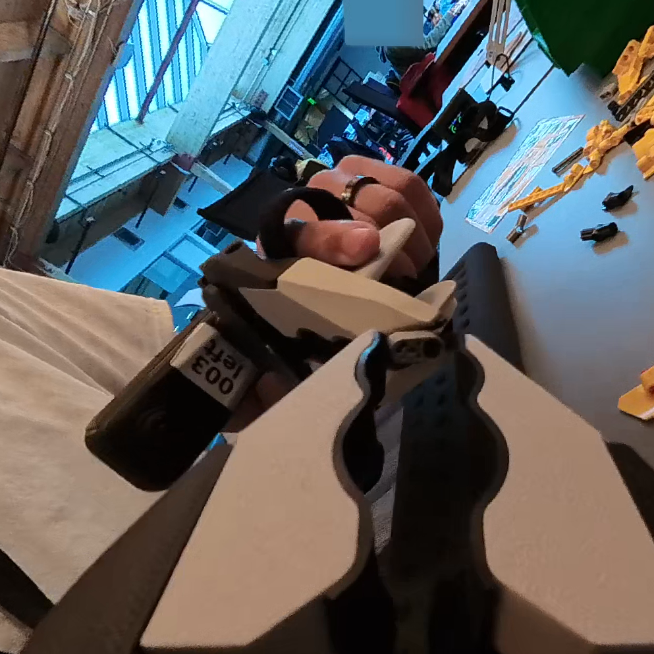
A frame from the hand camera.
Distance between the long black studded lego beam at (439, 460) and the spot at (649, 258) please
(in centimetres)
15.2 centimeters

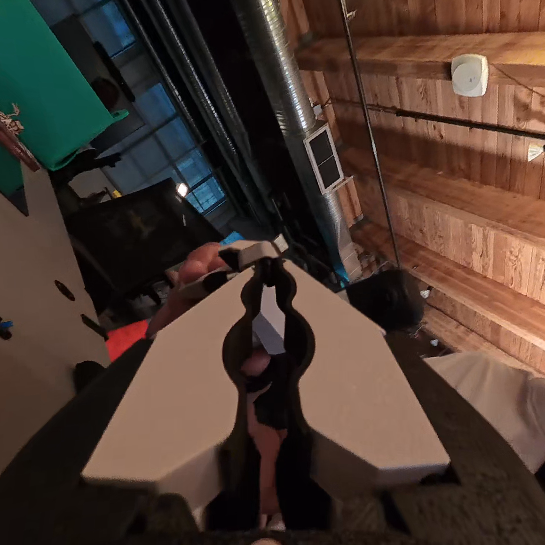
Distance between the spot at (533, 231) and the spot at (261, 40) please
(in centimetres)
282.1 centimeters

